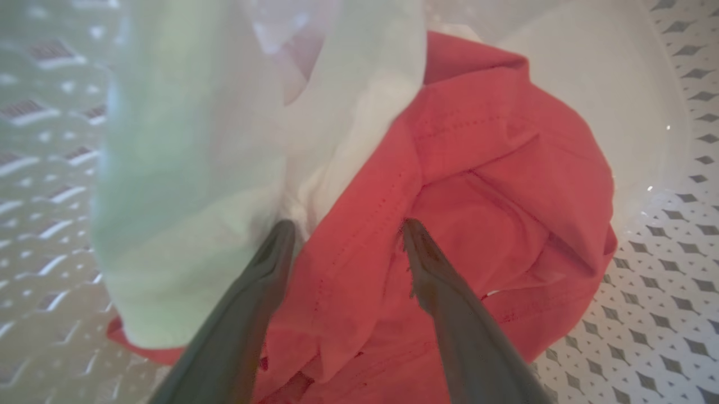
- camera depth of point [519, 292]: 0.140 m.
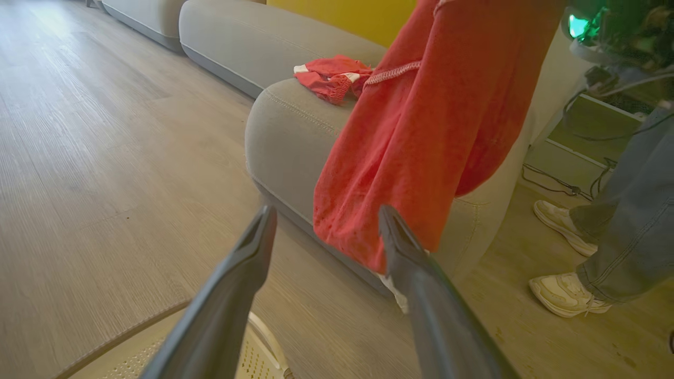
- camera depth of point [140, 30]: 1.670 m.
